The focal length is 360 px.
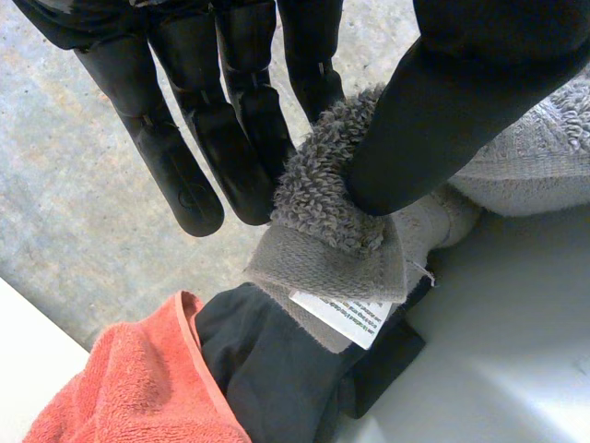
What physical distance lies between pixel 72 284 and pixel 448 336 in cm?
59.9

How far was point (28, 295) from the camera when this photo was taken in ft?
1.934

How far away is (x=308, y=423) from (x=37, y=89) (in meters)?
0.627

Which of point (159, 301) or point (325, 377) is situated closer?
point (325, 377)

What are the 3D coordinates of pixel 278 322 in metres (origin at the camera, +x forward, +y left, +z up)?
(0.264, 0.012, -0.071)

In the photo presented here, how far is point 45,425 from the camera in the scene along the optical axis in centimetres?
28.7

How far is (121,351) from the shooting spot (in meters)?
0.273

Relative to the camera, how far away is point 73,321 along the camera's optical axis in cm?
60.9

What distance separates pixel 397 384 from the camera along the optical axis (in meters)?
0.239

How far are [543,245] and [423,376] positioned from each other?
12.1 cm

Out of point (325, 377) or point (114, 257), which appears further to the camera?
point (114, 257)

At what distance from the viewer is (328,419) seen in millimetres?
248

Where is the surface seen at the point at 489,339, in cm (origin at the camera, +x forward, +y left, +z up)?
(21.8, -11.7, -7.0)

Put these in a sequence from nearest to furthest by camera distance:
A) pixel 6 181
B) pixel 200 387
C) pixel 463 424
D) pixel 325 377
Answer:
pixel 463 424 → pixel 325 377 → pixel 200 387 → pixel 6 181

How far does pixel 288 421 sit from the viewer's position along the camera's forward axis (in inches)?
9.31

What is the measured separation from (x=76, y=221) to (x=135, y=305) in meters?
0.169

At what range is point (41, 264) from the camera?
58.9 cm
